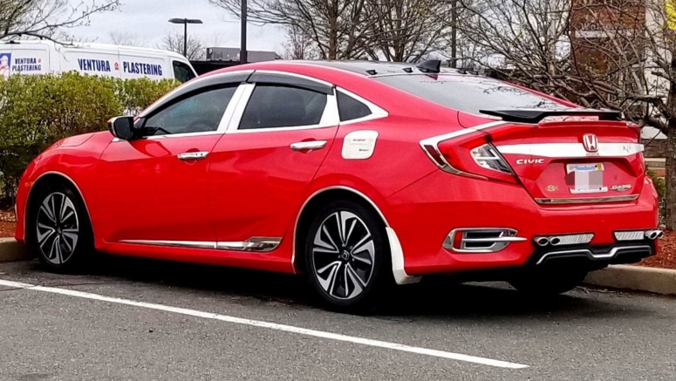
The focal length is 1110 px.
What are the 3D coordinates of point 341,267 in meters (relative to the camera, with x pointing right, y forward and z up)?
(0.02, 6.53, -0.45)

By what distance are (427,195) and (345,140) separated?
0.70 meters

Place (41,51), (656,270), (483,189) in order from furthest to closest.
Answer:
(41,51) → (656,270) → (483,189)

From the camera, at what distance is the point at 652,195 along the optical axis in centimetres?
661

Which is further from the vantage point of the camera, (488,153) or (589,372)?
(488,153)

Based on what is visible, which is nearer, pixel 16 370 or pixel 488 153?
pixel 16 370

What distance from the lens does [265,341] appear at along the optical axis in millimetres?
5703

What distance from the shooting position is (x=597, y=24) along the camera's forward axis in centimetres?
962

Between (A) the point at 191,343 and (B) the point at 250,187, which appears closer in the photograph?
(A) the point at 191,343

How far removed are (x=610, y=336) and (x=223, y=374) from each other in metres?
2.24

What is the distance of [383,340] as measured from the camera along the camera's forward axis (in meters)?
5.73

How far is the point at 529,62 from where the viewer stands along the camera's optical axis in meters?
9.50

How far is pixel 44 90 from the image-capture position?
10742mm

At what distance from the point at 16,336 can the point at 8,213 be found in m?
5.66

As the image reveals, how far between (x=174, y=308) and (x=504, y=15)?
14.5 feet

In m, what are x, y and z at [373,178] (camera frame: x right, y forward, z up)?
(0.20, 6.25, 0.07)

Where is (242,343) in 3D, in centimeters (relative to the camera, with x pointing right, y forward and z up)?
(-49, 562, -78)

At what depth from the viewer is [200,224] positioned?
7238 millimetres

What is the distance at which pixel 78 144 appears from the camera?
8180mm

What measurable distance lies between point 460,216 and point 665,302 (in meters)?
2.01

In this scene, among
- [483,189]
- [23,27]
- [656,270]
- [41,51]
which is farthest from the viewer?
[41,51]

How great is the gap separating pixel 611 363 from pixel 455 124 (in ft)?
5.30

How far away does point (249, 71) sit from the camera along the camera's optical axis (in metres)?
7.38
